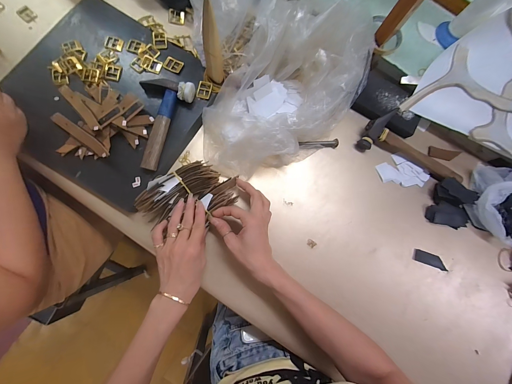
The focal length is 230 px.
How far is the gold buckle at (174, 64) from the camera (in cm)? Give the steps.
Opposite edges: (164, 61), (181, 69)
True size across the view ≈ 3.6 cm
Size in the image = sqrt((181 - 164)^2 + (69 - 61)^2) = 19 px
Distance from the camera = focal length * true size / size in the image = 230 * 3.6 / 19 = 43.6 cm
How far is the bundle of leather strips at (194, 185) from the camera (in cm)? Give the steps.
Opposite edges: (134, 202), (236, 180)
True size across the view ≈ 17.8 cm
Size in the image = sqrt((236 - 134)^2 + (202 - 180)^2) = 104 px
Distance from the camera = focal length * true size / size in the image = 230 * 17.8 / 104 = 39.4 cm
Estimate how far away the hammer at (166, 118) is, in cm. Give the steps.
Opposite edges: (154, 79), (155, 171)
True size across the view ≈ 15.9 cm
Size in the image = sqrt((155 - 154)^2 + (171 - 79)^2) = 92 px
Distance from the camera = focal length * true size / size in the image = 230 * 15.9 / 92 = 39.8 cm
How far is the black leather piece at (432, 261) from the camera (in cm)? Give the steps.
Opposite edges: (412, 256), (448, 270)
True size across the view ≈ 7.4 cm
Size in the image = sqrt((448 - 412)^2 + (270 - 256)^2) = 39 px
Distance from the camera = focal length * true size / size in the image = 230 * 7.4 / 39 = 43.6 cm
